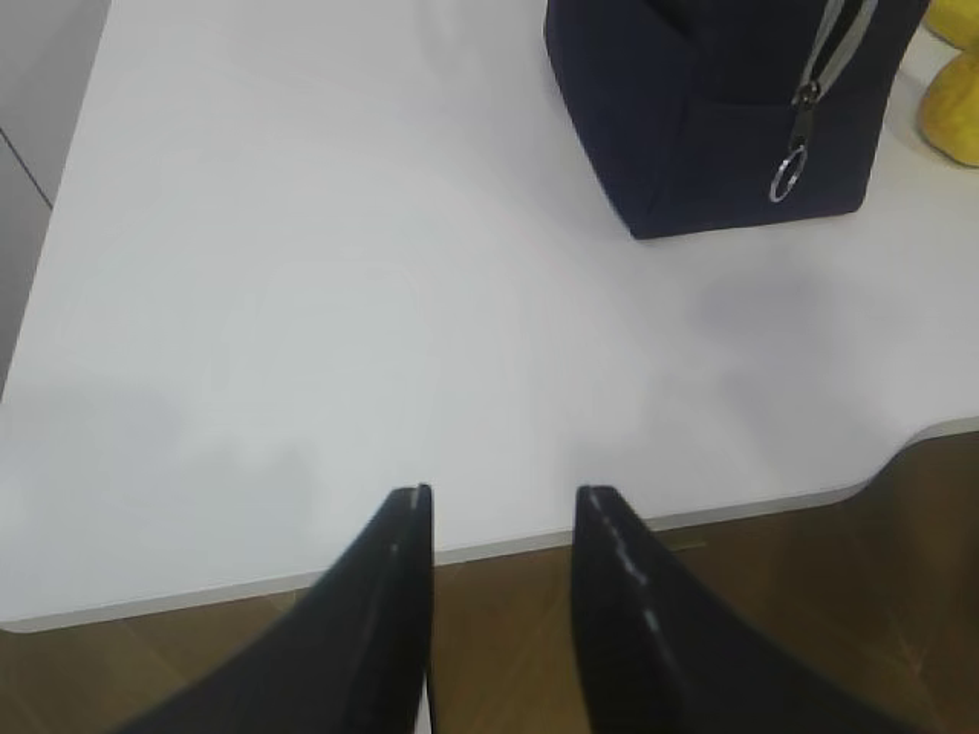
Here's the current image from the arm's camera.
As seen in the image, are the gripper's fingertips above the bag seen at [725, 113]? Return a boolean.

False

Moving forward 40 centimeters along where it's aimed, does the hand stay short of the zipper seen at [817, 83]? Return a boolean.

False

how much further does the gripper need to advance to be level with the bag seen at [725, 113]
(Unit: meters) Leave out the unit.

0.289

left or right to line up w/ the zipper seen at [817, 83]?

right

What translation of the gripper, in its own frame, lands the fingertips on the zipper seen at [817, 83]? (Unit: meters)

right by 0.155, up by 0.058, forward by 0.289

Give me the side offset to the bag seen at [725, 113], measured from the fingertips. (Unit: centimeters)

right by 11.3

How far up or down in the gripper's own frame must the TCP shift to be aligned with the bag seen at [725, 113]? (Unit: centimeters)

up by 4.4

